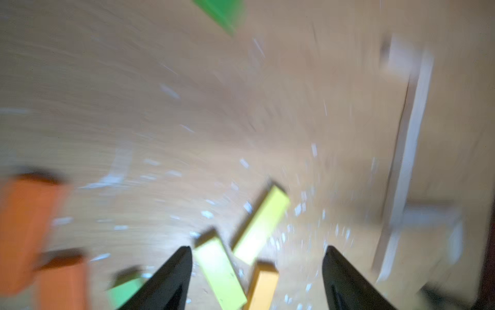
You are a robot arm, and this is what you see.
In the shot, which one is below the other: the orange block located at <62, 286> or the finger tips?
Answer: the orange block located at <62, 286>
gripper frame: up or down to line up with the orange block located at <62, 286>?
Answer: down
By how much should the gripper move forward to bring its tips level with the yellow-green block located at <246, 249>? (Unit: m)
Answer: 0.074 m
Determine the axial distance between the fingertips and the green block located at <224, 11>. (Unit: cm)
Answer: 16.5 cm
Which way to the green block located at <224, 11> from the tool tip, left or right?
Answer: left
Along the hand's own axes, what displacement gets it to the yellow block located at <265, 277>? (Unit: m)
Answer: right by 0.015 m, down by 0.131 m, forward by 0.066 m
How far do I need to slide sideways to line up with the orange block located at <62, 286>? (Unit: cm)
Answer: left by 16.5 cm
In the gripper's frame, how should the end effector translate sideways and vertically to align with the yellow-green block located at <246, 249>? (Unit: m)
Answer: left by 0.008 m, down by 0.094 m
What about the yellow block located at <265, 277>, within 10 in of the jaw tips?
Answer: yes
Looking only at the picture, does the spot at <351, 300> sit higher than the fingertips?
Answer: no
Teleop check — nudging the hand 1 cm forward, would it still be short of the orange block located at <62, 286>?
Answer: yes
